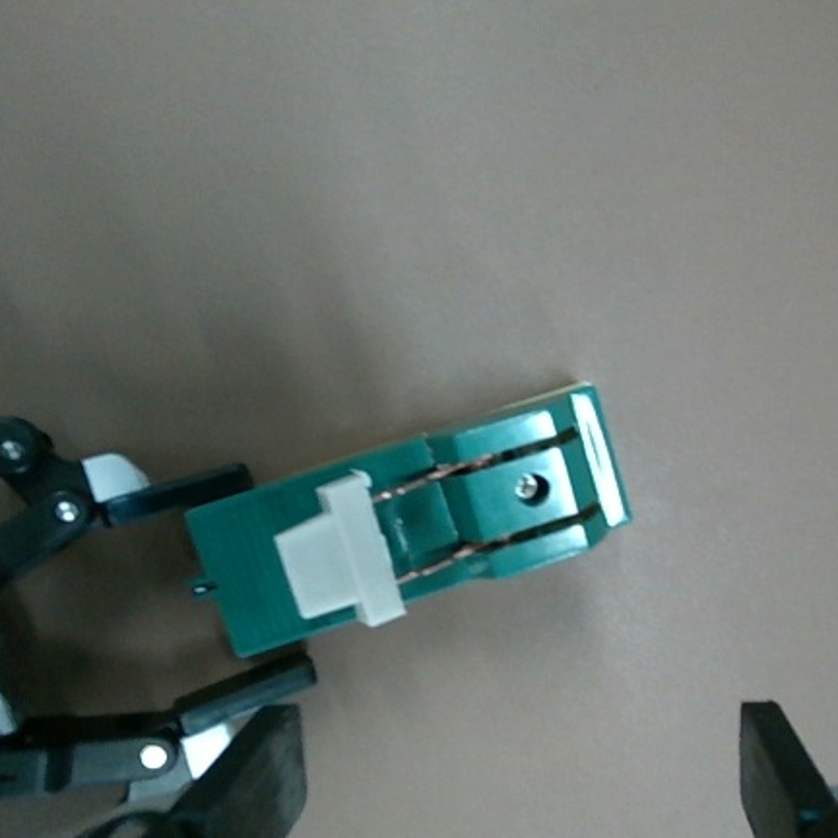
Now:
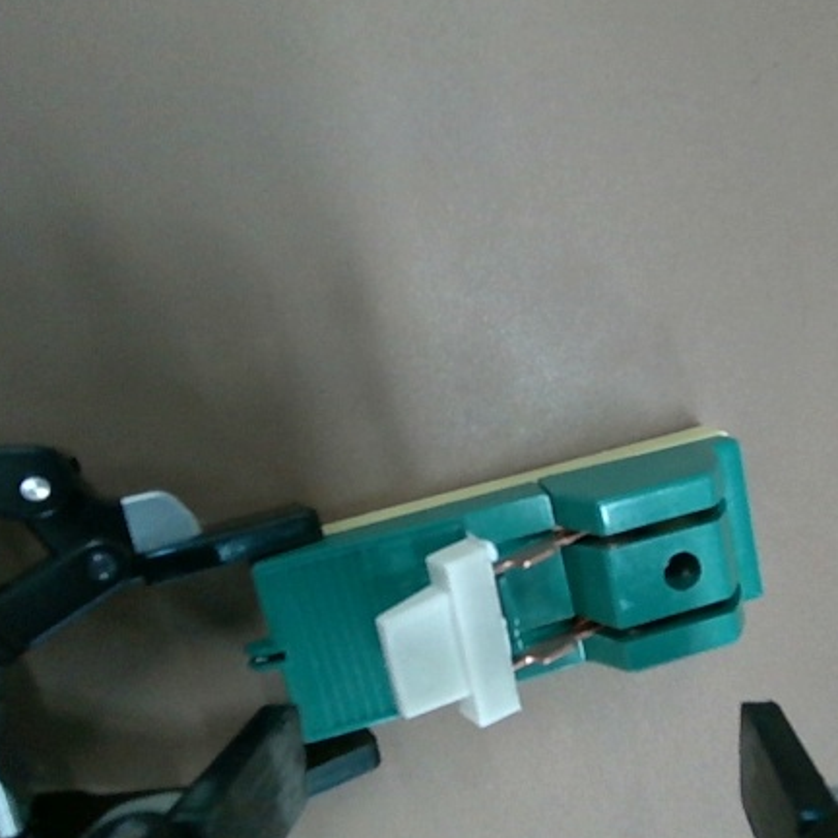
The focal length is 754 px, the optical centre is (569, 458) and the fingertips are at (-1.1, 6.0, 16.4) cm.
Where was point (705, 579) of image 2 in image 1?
[553, 496]
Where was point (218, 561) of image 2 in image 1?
[161, 508]
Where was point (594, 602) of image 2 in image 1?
[466, 524]
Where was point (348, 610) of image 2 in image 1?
[263, 541]
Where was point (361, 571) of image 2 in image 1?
[272, 509]
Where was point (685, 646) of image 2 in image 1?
[543, 555]
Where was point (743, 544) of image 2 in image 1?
[605, 475]
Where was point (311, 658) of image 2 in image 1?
[236, 585]
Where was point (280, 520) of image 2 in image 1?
[214, 474]
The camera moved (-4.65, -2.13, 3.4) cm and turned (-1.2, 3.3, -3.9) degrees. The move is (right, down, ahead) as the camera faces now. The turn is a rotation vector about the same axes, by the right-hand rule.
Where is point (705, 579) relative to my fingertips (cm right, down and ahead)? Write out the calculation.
Match in image 1: (553, 496)
Lens distortion: small
Without the rotation = (553, 496) rotated by (1.2, -3.3, 3.9) degrees = (507, 478)
Disparity in x = 507 - 705 = -198 px
Pixels from centre = 507 - 569 = -62 px
Depth = (focal length * move right - pixels from centre * move ahead) / disparity = (754 * (-4.65) - (-62) * 3.4) / (-198) = (-3506.1 - (-210.8)) / (-198) = -3295.3 / (-198) = 16.6 cm
Right of the camera = (x - centre x) * depth / focal length = (705 - 569) * 16.6 / 754 = 3.0 cm
Down from the camera = (y - centre y) * depth / focal length = (579 - 458) * 16.6 / 754 = 2.7 cm
Offset = (right, down, depth) - fingertips = (3.0, 2.7, 16.6) - (-1.1, 6.0, 16.4) = (4.1, -3.3, 0.2) cm
Is that point where the fingertips would close? no
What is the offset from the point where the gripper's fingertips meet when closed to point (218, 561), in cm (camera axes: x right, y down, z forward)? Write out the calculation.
Match in image 1: (161, 508)
Lens distortion: small
Without the rotation = (161, 508) rotated by (1.2, -3.3, 3.9) degrees = (101, 463)
Disparity in x = 101 - 218 = -117 px
Pixels from centre = 101 - 569 = -468 px
Depth = (focal length * move right - pixels from centre * move ahead) / disparity = (754 * (-4.65) - (-468) * 3.4) / (-117) = (-3506.1 - (-1591.2)) / (-117) = -1914.9 / (-117) = 16.4 cm
Right of the camera = (x - centre x) * depth / focal length = (218 - 569) * 16.4 / 754 = -7.6 cm
Down from the camera = (y - centre y) * depth / focal length = (561 - 458) * 16.4 / 754 = 2.2 cm
Offset = (right, down, depth) - fingertips = (-7.6, 2.2, 16.4) - (-1.1, 6.0, 16.4) = (-6.5, -3.8, 0.0) cm
Is that point where the fingertips would close? no
